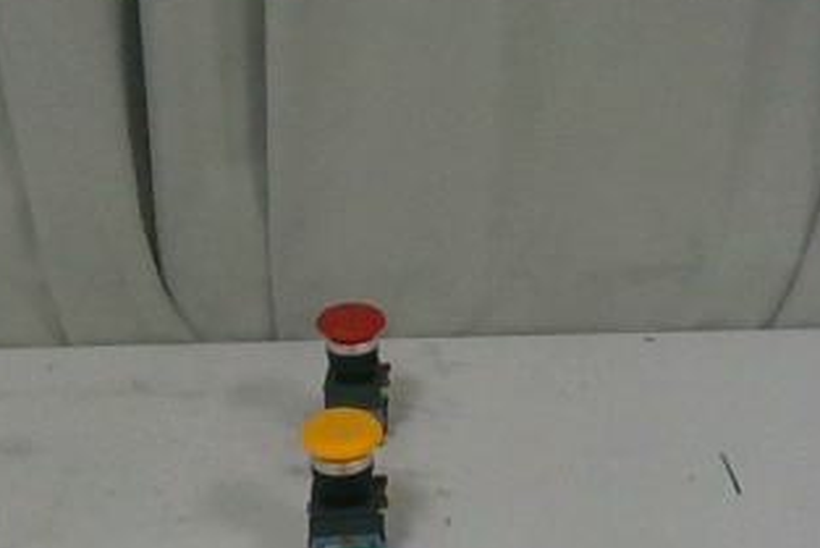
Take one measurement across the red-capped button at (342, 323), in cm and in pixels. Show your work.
Actual span ≈ 3.6 cm
Endpoints: (318, 323), (383, 323)
Span in pixels = 383 − 318 = 65 px
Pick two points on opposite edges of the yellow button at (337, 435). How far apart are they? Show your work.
Actual span ≈ 3.7 cm
Endpoints: (302, 435), (383, 435)
Span in pixels = 383 − 302 = 81 px
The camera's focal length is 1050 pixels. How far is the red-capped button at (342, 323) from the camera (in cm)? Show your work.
Depth = focal length × actual span ÷ span in pixels = 1050 × 3.6 ÷ 65 = 58.2 cm
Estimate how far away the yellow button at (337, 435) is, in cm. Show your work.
Depth = focal length × actual span ÷ span in pixels = 1050 × 3.7 ÷ 81 = 48.0 cm
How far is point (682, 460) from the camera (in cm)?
58.1
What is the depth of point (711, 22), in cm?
57.4
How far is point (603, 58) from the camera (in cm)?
58.7
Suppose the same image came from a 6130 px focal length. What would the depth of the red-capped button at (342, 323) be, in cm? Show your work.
Depth = focal length × actual span ÷ span in pixels = 6130 × 3.6 ÷ 65 = 339.5 cm
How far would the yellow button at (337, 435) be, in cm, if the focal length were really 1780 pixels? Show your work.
Depth = focal length × actual span ÷ span in pixels = 1780 × 3.7 ÷ 81 = 81.3 cm
